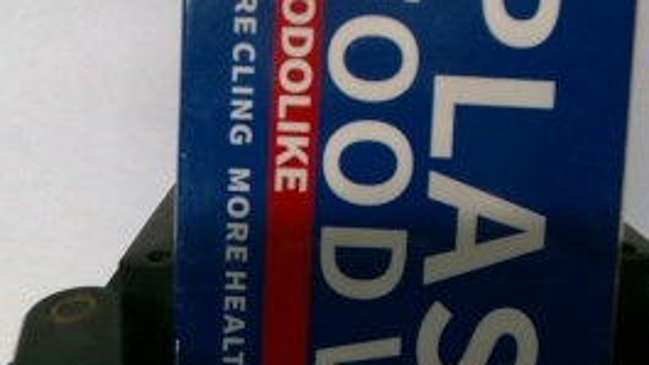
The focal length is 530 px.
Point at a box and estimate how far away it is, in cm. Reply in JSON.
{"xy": [410, 167], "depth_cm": 6.5}
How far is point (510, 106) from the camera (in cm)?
6.4
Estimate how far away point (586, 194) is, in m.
0.07
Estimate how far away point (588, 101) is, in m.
0.06
